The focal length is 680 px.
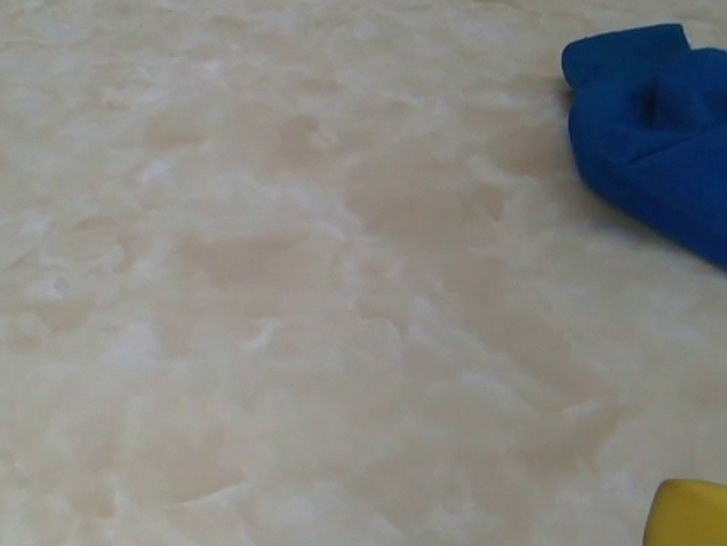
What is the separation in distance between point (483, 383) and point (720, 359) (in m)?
0.09

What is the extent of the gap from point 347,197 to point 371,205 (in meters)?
0.01

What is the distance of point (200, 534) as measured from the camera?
8.28 inches

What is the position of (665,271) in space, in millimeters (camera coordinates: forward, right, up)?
(291, 124, 1)

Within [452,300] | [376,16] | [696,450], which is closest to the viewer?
[696,450]

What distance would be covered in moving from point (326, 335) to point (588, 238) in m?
0.12

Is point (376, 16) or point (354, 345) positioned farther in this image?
point (376, 16)

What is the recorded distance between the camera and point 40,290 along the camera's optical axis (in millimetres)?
263

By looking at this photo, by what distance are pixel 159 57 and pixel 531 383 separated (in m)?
0.26

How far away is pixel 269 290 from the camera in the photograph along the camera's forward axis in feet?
0.89

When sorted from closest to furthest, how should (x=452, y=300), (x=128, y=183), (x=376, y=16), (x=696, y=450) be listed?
(x=696, y=450) < (x=452, y=300) < (x=128, y=183) < (x=376, y=16)

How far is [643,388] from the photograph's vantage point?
0.26 m

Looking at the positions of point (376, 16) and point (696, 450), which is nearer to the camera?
point (696, 450)

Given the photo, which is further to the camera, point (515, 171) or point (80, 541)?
point (515, 171)

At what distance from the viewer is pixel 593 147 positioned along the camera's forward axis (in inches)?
11.59

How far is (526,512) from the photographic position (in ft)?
0.73

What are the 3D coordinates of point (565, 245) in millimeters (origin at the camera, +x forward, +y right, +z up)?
(296, 85, 12)

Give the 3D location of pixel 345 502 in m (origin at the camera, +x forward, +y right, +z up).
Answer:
(0.221, -0.006, -0.074)

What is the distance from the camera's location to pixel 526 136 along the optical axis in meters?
0.34

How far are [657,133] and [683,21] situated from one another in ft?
0.60

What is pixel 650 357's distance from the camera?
0.865 feet

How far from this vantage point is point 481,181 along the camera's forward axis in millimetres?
318

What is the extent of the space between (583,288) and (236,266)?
5.54 inches
